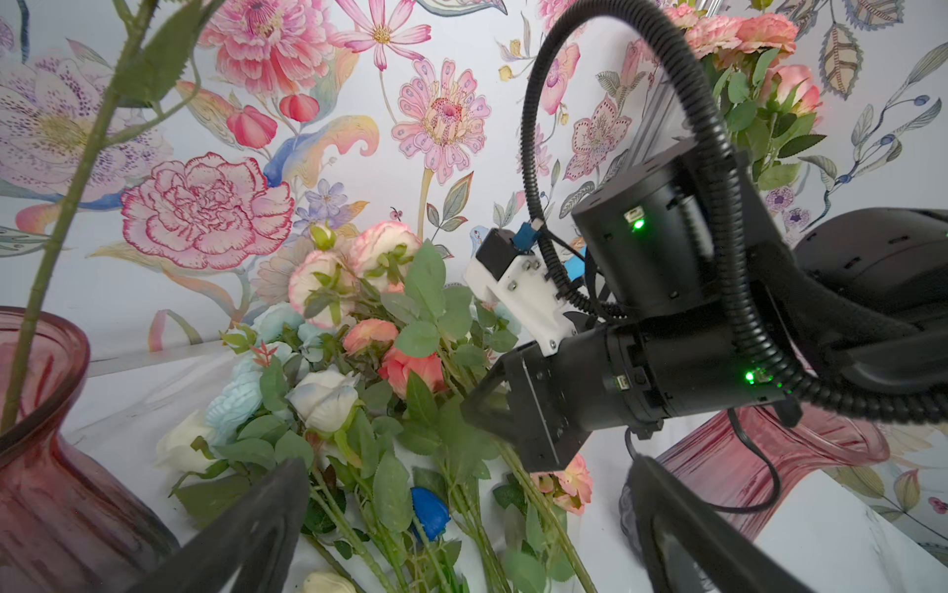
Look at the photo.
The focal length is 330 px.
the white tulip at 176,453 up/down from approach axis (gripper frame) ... Down: 15.4 centimetres.
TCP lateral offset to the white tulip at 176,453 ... Left: 24.7 centimetres.
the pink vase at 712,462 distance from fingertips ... 30.0 centimetres.
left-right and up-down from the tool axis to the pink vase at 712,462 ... Right: 21.2 centimetres; down: 16.8 centimetres.
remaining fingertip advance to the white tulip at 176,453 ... 12.8 centimetres.
